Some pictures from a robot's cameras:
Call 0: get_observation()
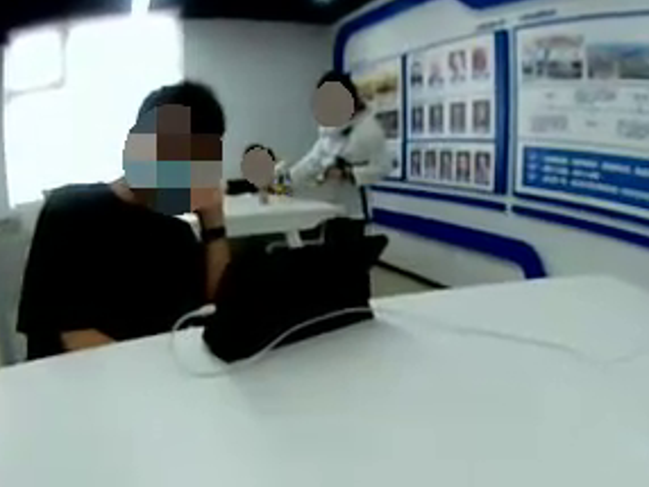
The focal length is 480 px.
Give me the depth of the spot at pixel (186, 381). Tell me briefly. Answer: That's 0.46 m.
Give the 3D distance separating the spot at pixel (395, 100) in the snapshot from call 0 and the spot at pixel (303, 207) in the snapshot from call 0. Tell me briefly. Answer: Around 1.98 m, point to point.
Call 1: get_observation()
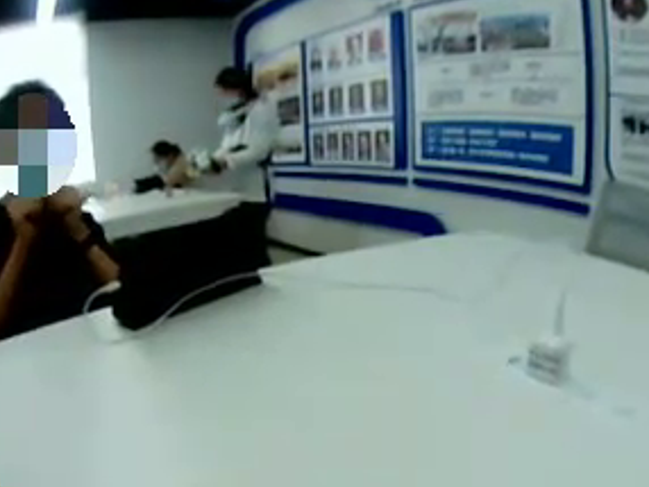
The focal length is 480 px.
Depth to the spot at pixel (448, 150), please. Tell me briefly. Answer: It's roughly 2.66 m from the lens.
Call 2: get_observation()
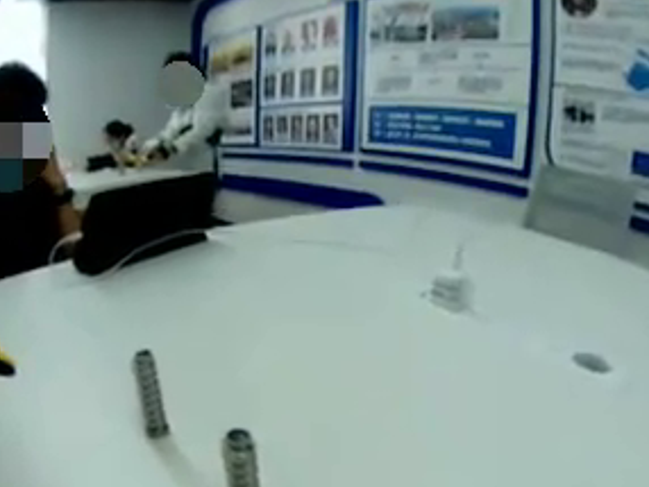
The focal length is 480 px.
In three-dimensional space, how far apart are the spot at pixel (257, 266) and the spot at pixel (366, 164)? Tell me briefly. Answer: Estimated: 2.45 m.
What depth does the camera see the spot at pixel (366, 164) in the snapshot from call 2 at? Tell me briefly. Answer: Its depth is about 3.01 m.
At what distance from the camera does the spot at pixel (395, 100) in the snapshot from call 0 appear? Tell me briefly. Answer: Close to 3.76 m.
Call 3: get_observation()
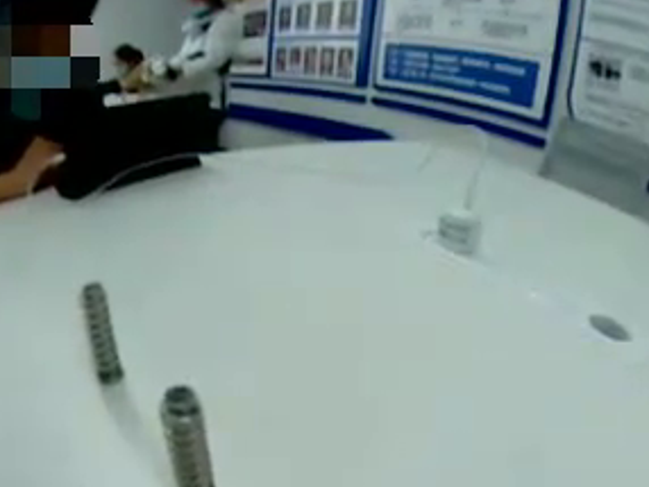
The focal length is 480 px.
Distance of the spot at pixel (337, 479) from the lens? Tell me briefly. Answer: That's 0.19 m.
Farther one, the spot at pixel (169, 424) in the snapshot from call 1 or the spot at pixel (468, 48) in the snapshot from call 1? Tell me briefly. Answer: The farther one is the spot at pixel (468, 48) in the snapshot from call 1.
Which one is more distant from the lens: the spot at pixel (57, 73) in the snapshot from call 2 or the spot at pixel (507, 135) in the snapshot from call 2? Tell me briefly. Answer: The spot at pixel (57, 73) in the snapshot from call 2, by depth.
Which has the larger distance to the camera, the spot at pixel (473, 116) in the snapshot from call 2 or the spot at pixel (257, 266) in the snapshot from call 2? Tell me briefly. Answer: The spot at pixel (473, 116) in the snapshot from call 2 is the more distant one.
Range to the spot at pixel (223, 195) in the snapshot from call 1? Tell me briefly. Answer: 2.26 m or so.
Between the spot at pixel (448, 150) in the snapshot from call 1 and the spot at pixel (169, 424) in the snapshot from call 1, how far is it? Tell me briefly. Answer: 2.56 m or so.
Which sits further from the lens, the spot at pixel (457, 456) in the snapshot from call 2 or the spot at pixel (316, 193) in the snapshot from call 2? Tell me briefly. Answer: It would be the spot at pixel (316, 193) in the snapshot from call 2.
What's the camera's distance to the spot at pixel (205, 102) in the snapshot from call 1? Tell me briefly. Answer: It's roughly 4.66 m from the lens.
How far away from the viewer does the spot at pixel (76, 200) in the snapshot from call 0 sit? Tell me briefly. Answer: 0.82 m.
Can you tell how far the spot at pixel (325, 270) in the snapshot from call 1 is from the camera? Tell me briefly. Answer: Close to 0.78 m.
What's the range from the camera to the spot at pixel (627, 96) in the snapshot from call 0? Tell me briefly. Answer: It's 1.89 m away.
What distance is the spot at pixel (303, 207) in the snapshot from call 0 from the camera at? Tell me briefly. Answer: Somewhere near 2.20 m.
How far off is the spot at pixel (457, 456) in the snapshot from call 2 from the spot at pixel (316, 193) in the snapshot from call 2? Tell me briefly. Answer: 3.22 m or so.
